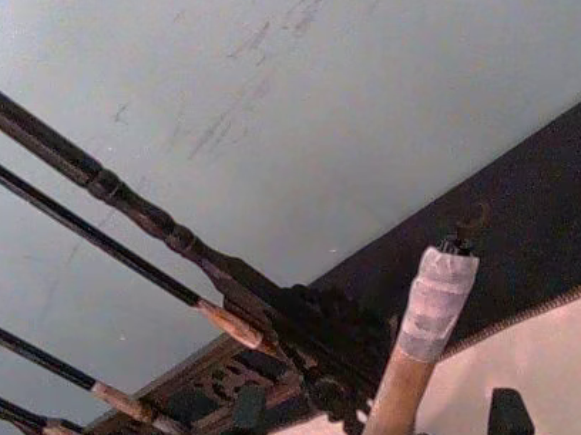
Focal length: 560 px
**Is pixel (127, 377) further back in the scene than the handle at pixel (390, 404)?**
Yes

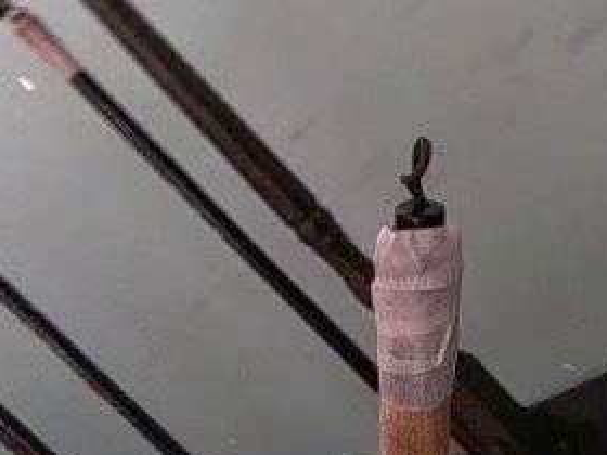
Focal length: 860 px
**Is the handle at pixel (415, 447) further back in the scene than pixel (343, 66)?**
No

